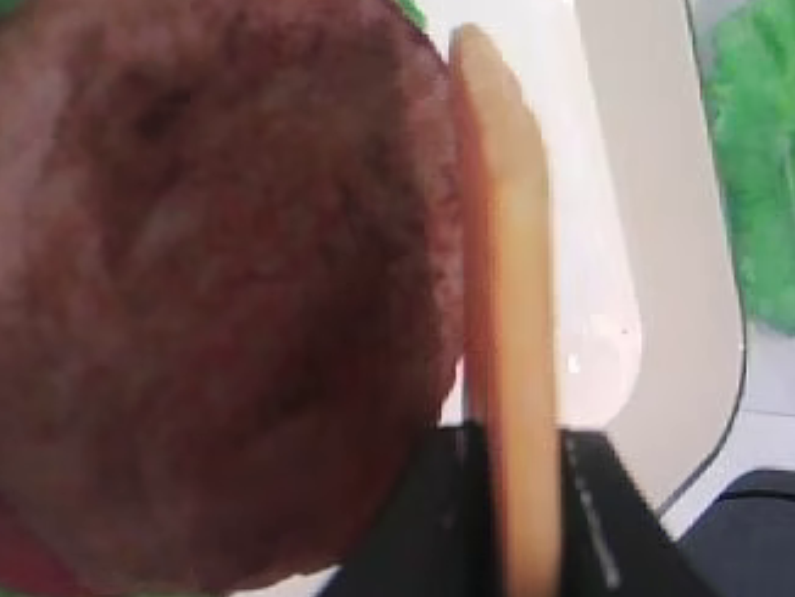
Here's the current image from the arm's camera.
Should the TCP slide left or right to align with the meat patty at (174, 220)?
left
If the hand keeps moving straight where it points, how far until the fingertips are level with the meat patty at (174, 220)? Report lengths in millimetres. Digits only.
32
